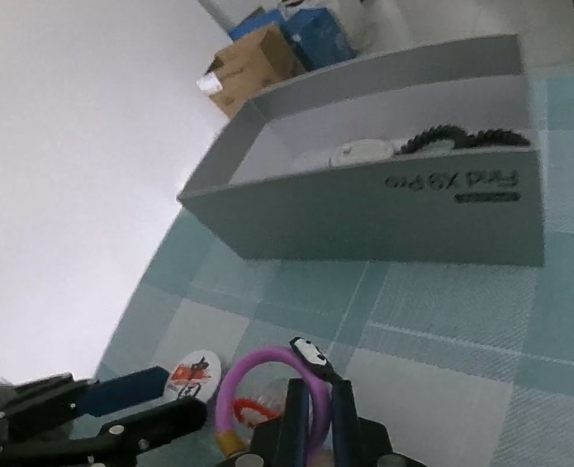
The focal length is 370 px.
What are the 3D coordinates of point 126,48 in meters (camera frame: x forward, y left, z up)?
(0.948, 0.499, 0.584)

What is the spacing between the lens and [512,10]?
106.0 centimetres

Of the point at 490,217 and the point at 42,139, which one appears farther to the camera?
the point at 42,139

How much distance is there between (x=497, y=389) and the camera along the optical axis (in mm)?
107

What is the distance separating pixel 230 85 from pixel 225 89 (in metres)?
0.024

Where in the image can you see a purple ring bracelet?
(245, 368)

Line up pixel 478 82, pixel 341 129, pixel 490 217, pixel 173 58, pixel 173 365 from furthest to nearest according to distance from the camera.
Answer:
pixel 173 58, pixel 341 129, pixel 173 365, pixel 478 82, pixel 490 217

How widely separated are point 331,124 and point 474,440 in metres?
0.202

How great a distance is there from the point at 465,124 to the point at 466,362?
0.135 metres

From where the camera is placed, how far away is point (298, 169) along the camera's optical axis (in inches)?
10.44

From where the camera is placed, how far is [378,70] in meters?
0.190

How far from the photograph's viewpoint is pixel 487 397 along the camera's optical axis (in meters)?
0.107

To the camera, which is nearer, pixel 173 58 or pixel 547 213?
pixel 547 213

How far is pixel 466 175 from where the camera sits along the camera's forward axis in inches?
4.26

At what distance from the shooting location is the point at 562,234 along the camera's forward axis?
0.412ft

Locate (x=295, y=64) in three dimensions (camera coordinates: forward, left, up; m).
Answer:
(1.079, -0.014, 0.542)

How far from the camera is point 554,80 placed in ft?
0.599

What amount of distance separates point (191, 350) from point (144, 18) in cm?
115.8
